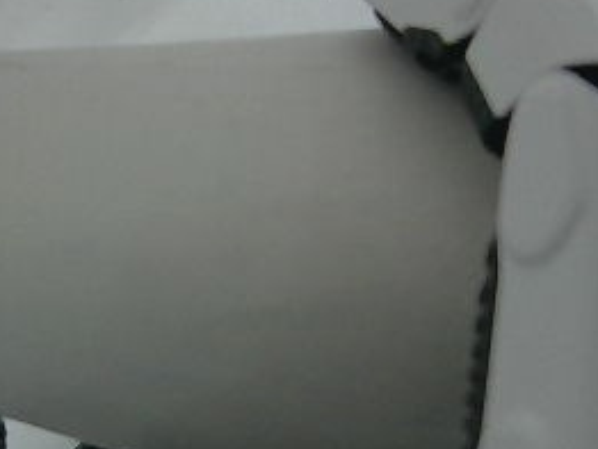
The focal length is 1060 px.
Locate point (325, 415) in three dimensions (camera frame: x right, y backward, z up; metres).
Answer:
(0.003, -0.112, -0.020)

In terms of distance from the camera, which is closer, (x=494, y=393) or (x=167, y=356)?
(x=494, y=393)

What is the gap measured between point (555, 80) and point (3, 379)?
7.7cm

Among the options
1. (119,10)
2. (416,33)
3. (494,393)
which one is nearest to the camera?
(494,393)

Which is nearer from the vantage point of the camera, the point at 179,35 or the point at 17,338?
the point at 17,338

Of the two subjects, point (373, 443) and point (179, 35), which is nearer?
point (373, 443)

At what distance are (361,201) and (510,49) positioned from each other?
0.075 ft

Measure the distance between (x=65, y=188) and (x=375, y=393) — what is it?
4.2 cm

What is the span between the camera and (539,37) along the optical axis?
90 millimetres

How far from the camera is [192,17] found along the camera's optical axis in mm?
315

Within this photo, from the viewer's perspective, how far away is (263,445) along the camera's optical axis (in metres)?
0.12

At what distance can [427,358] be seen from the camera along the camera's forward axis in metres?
0.11

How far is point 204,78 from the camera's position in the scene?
0.405ft

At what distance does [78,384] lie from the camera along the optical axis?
123 mm

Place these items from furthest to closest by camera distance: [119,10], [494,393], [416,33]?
[119,10]
[416,33]
[494,393]

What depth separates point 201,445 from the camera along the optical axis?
122 millimetres

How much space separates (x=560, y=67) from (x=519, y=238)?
14mm

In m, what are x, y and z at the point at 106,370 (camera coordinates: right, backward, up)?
(-0.022, -0.120, -0.017)

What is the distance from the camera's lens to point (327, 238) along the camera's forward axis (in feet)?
0.35

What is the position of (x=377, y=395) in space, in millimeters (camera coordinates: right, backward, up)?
(8, -109, -17)

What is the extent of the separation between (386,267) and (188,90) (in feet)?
0.11

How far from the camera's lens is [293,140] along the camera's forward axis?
11.3 cm

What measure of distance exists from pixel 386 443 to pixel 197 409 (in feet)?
0.07
